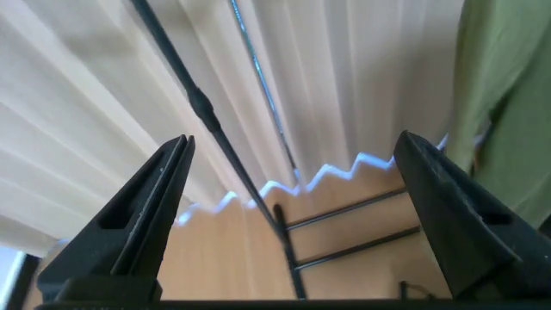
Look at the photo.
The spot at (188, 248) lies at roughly 46.0 inches from the camera.
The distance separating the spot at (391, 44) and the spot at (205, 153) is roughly 23.6 inches.
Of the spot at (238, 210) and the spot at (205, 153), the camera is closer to the spot at (205, 153).
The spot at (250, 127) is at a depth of 31.6 inches.
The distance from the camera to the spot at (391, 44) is 26.8 inches.
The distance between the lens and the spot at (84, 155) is 31.1 inches.
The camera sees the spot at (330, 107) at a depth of 31.3 inches.
